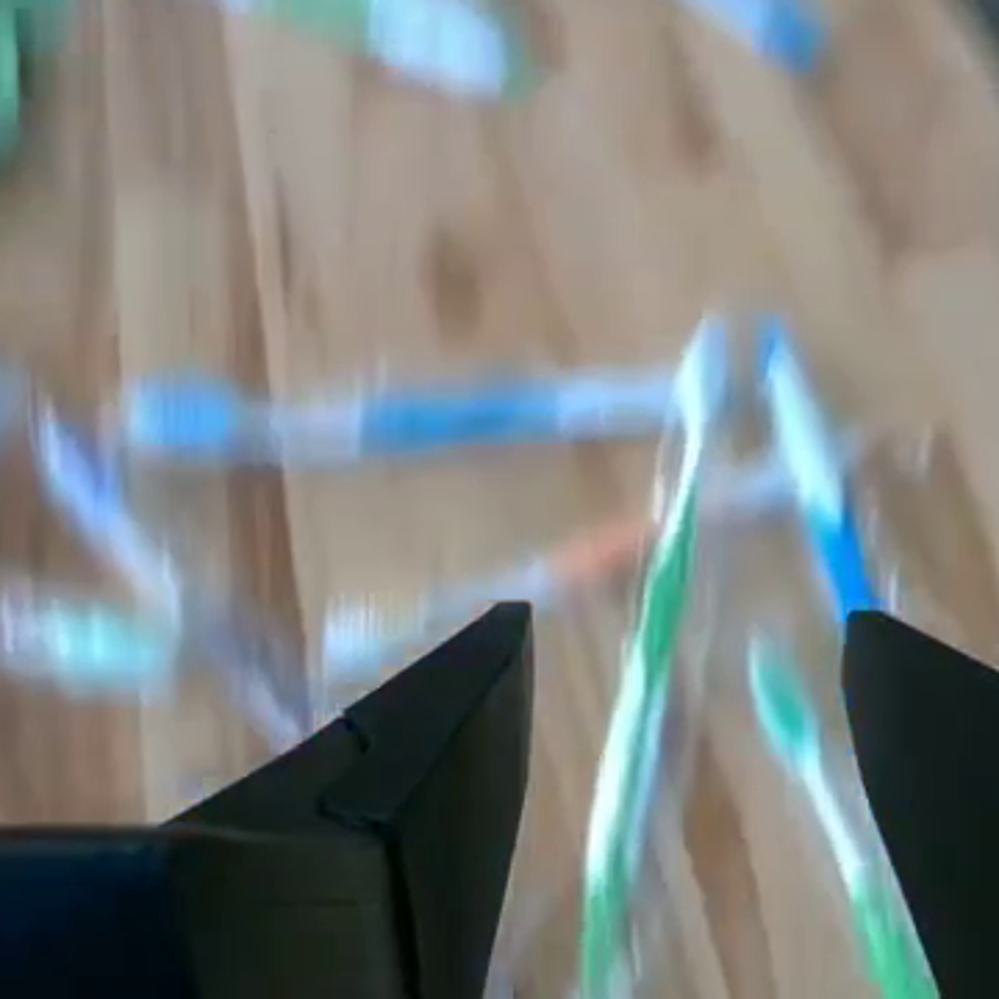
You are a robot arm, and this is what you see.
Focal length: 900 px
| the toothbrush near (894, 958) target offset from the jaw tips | 6.1 centimeters to the right; 12.5 centimeters down; 7.3 centimeters forward |
